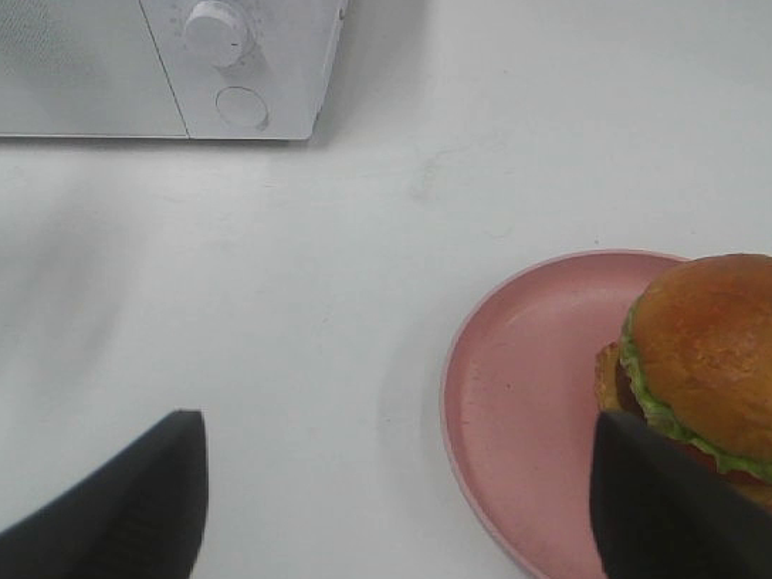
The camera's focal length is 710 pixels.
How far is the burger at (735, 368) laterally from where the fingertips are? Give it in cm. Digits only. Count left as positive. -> -13.4
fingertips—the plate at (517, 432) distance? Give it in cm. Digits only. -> 26.7
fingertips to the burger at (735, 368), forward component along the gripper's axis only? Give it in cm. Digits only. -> 14.5
